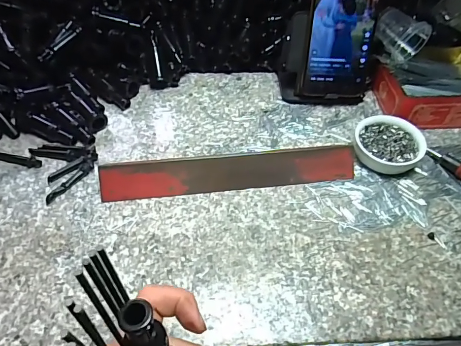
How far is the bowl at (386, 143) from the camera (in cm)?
41.3
